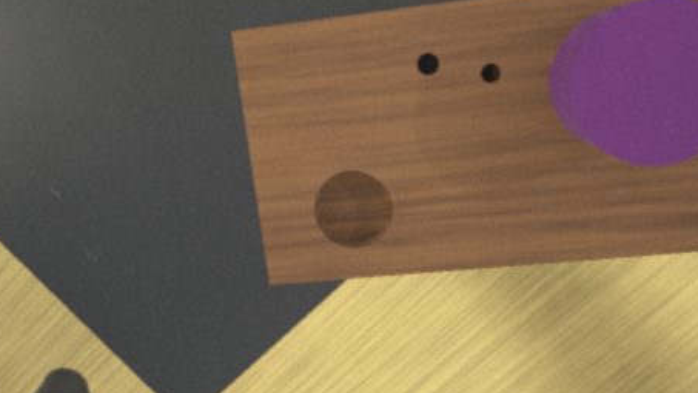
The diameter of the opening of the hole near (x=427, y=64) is 7 mm.
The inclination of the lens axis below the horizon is 76 degrees.
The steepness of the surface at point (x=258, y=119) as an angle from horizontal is 0 degrees.
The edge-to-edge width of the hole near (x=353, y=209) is 25 mm.
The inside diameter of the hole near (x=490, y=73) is 6 mm.
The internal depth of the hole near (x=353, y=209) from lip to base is 9 mm.
